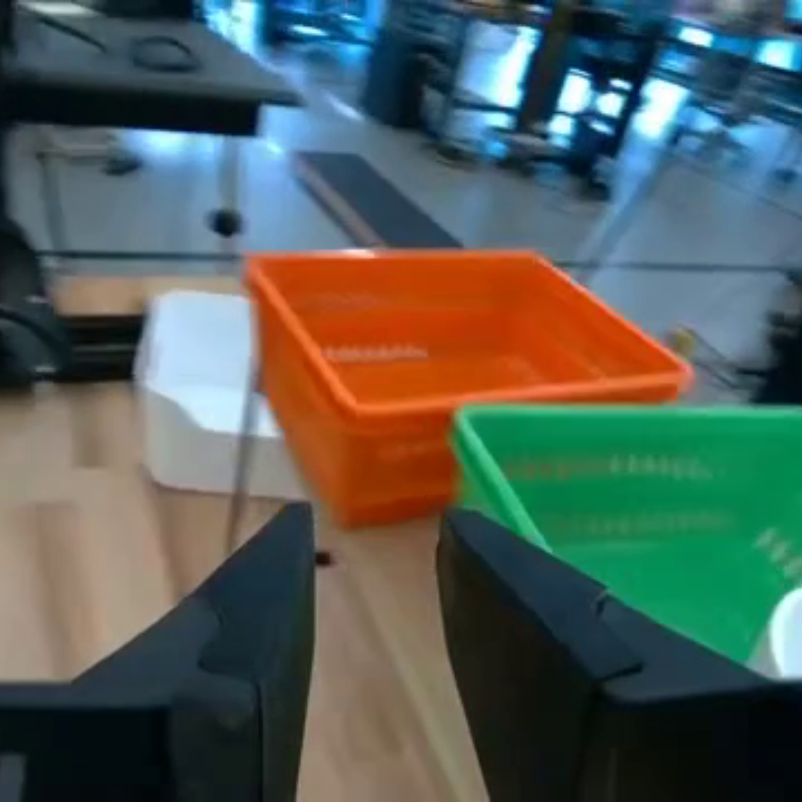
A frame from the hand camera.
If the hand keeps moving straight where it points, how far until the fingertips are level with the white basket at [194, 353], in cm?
43 cm.

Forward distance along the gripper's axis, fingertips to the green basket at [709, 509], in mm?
146 mm.

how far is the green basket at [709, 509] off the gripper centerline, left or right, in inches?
5 in to the right.

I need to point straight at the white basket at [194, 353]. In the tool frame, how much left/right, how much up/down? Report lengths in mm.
104 mm to the left and 97 mm down.

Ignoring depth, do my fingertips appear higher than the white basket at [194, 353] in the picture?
No.

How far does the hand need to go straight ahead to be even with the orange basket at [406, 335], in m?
0.24 m.

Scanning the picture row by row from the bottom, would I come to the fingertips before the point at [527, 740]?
No.

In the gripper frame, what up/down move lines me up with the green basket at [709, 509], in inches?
3 in down.

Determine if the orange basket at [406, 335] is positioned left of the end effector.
No.

